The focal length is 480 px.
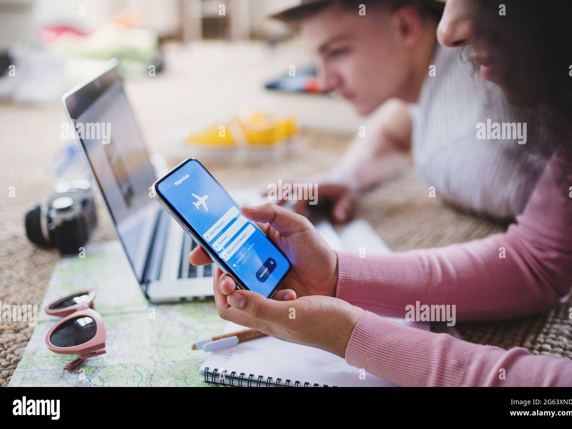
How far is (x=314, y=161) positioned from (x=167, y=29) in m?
2.57

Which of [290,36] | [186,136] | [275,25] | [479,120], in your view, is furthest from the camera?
[275,25]

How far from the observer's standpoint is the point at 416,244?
0.75m

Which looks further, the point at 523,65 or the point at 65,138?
the point at 65,138

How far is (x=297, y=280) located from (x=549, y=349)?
29cm

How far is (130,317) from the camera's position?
1.87 ft

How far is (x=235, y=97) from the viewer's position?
5.35 ft

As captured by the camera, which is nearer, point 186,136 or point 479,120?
point 479,120

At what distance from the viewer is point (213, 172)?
1.02 metres

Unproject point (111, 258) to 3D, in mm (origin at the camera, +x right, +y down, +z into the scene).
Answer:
(-253, 64, 695)

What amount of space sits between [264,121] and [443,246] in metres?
0.55

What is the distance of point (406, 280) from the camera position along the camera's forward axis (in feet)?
1.83

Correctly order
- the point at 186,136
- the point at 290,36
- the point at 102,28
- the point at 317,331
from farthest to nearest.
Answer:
the point at 290,36
the point at 102,28
the point at 186,136
the point at 317,331

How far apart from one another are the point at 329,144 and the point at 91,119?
751mm

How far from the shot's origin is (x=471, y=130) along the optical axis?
804 mm

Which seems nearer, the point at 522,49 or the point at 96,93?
the point at 522,49

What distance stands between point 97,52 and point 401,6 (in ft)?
4.88

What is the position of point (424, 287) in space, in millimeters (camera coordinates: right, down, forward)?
(161, 85, 551)

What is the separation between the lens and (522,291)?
0.56 m

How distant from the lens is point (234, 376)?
0.46 m

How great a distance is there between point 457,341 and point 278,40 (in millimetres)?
2556

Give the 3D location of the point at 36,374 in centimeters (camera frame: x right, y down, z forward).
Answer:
(-25, 16, 48)

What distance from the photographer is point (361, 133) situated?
3.49 ft
